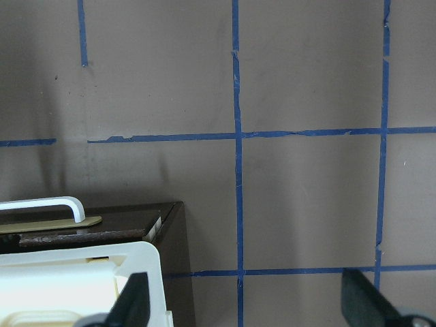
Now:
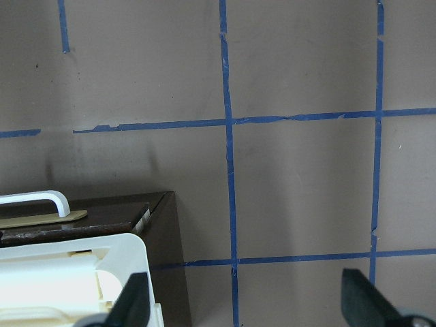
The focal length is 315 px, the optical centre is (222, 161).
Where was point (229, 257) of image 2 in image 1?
[236, 268]
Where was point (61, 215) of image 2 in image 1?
[77, 221]
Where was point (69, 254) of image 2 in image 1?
[86, 260]
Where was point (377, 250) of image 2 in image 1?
[382, 264]
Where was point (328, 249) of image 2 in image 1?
[333, 263]
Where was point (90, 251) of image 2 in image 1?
[108, 257]
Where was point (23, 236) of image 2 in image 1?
[40, 239]
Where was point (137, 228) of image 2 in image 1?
[150, 236]
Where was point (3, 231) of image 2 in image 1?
[20, 235]
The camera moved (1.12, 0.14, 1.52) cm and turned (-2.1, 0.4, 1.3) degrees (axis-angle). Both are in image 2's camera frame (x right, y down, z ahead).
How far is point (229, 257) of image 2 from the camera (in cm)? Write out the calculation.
Same point in image 1: (236, 268)
Lens distortion: small
Without the rotation = (236, 268) rotated by (2.1, -0.4, -1.3) degrees = (236, 255)
Parallax in x = 236 − 229 = 7 px, too small to triangulate
Depth ≈ 54.2 cm
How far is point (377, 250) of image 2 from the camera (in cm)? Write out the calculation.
Same point in image 1: (382, 264)
Lens distortion: small
Without the rotation = (382, 264) rotated by (2.1, -0.4, -1.3) degrees = (380, 247)
Parallax in x = 380 − 377 = 3 px, too small to triangulate
Depth ≈ 53.9 cm
